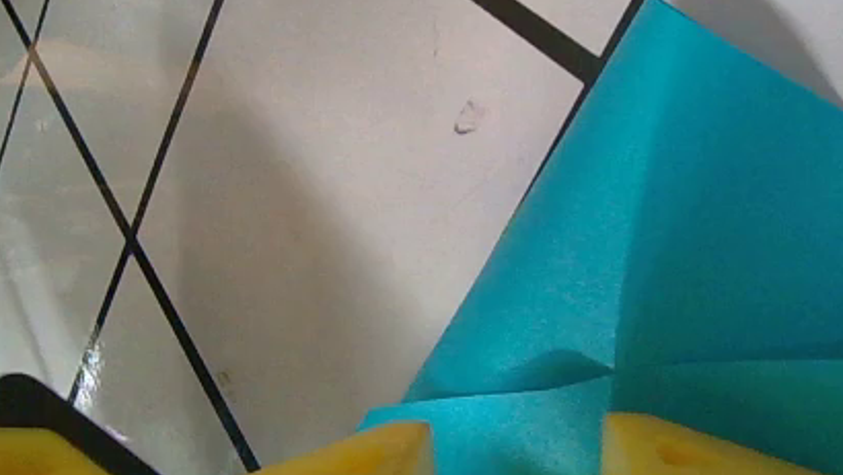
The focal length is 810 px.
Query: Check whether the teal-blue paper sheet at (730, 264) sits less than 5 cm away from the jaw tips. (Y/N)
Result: Y.
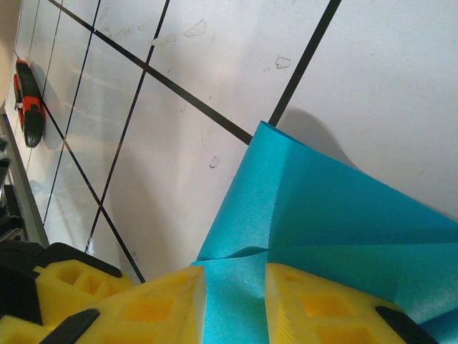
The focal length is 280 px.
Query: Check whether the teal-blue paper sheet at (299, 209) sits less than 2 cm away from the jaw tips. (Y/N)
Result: N.
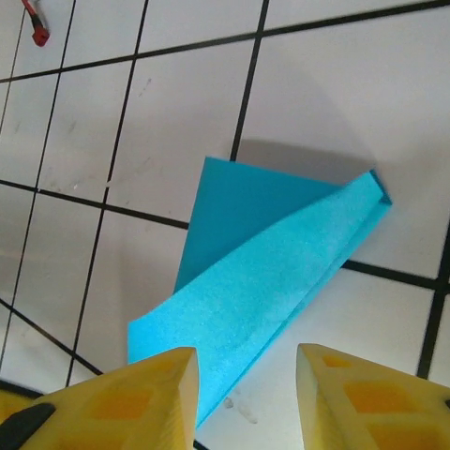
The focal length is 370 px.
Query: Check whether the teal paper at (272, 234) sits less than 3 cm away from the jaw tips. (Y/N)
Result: N.
